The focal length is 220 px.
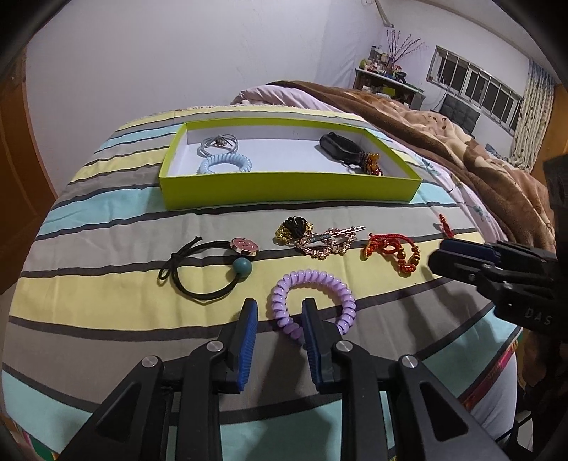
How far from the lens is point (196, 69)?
868 millimetres

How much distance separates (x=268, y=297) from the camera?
0.137 metres

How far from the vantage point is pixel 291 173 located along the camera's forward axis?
0.174 metres

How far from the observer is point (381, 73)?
5.455 feet

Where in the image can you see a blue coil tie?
(224, 164)

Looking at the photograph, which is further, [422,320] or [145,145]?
[145,145]

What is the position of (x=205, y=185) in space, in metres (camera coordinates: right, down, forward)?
(-0.062, -0.050, 0.164)

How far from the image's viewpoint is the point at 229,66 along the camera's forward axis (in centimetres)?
98.0

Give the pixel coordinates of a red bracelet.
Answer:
(392,249)

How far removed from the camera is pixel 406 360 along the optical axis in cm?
6.4

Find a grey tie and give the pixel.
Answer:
(217, 142)

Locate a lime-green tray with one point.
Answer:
(284,193)

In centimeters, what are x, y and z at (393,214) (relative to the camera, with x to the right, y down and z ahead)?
(12.2, -3.7, 21.5)

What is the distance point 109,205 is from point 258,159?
0.177 meters

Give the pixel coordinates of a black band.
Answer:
[339,146]

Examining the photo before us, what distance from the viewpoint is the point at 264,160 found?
0.797ft

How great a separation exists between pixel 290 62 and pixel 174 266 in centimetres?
180.2

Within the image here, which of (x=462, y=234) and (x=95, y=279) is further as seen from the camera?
(x=462, y=234)

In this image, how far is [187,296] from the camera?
128mm

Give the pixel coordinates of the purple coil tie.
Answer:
(312, 298)

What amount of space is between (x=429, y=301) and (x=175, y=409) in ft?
0.634

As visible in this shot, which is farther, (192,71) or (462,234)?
(192,71)

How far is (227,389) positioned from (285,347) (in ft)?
0.184
